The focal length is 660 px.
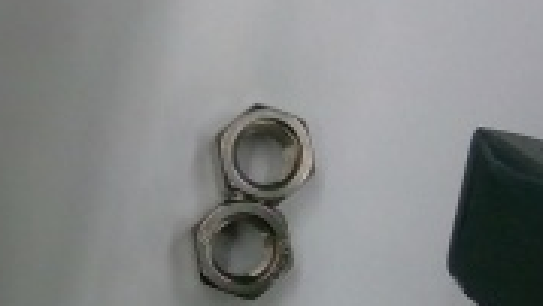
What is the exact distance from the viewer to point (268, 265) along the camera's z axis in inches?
6.02

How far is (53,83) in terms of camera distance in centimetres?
15.5

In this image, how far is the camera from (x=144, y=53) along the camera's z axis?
161 mm

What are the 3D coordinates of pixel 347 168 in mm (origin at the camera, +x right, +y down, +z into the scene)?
(18, 4, 167)

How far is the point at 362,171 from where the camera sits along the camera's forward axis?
0.551 ft

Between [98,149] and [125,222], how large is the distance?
1.9 centimetres

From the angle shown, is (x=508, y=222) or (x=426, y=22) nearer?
(x=508, y=222)

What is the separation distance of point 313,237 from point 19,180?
0.238 ft

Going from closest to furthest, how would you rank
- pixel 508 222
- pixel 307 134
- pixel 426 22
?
pixel 508 222 < pixel 307 134 < pixel 426 22

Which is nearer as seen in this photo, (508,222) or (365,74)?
(508,222)

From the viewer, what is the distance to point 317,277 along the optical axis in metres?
0.163

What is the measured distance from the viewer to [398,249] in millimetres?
167

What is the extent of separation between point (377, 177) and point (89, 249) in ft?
0.238

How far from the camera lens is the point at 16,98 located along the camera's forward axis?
0.153 meters

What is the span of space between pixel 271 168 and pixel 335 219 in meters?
0.020

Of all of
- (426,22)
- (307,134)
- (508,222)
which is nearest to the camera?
(508,222)

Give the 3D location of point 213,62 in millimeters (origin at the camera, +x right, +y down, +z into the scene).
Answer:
(-15, -22, 164)

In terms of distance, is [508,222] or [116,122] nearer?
[508,222]

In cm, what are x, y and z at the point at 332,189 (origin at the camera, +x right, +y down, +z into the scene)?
(1.4, 0.9, 16.6)

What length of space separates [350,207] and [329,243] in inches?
0.41

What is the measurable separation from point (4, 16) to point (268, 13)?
65 millimetres

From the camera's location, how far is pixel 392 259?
0.167m

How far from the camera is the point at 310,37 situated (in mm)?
170
